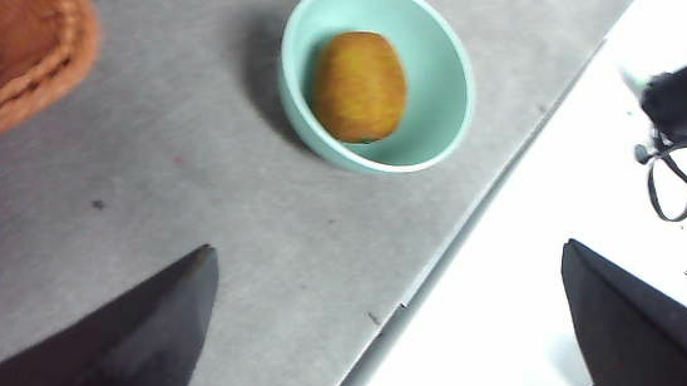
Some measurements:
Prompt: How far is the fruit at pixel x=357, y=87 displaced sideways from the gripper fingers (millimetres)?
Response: Left: 21 millimetres

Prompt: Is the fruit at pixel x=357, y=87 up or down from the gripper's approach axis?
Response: Down

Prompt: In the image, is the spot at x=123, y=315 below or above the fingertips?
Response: Below

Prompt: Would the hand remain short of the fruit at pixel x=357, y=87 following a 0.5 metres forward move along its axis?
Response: No

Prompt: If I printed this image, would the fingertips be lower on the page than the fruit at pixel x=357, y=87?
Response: Yes

